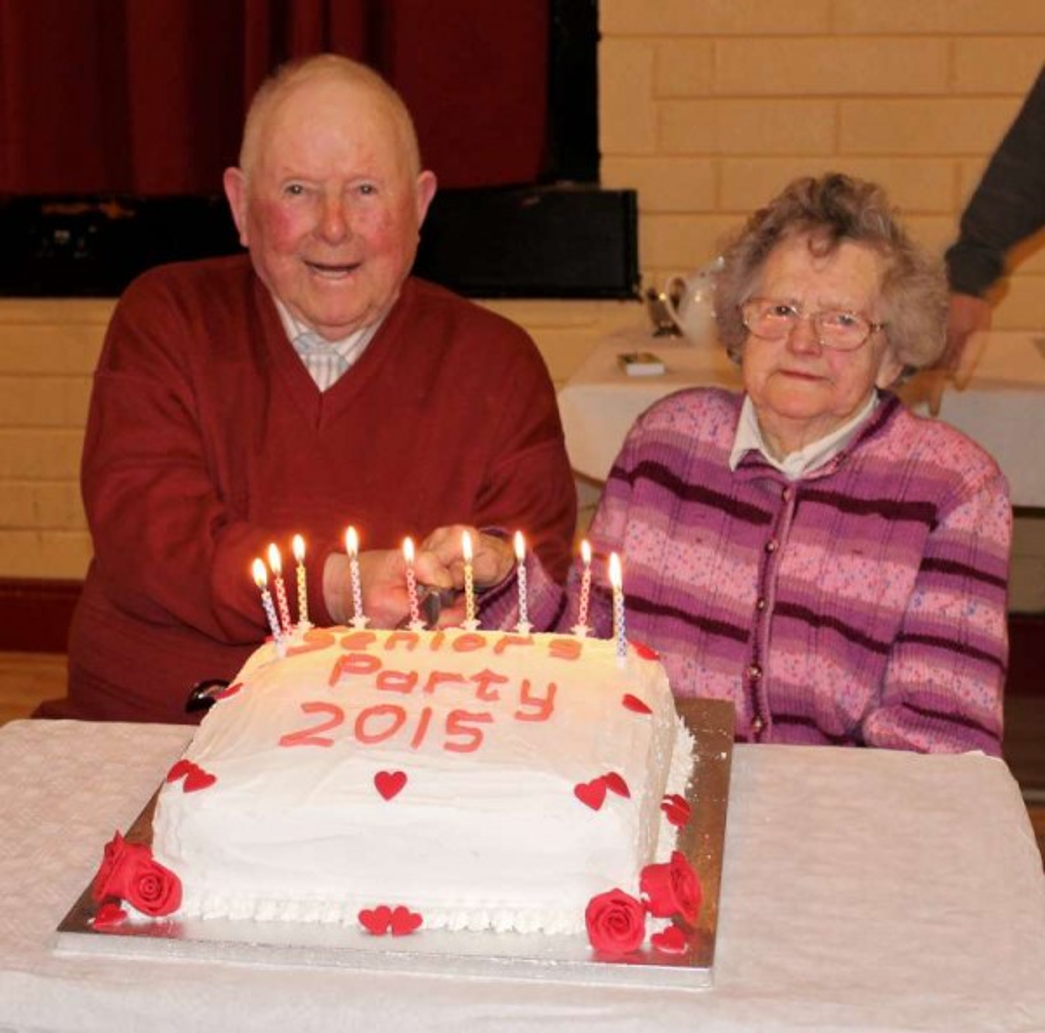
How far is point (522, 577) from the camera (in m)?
2.125
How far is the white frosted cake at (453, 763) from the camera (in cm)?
185.2
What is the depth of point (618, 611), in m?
2.040
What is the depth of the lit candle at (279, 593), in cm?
207.9
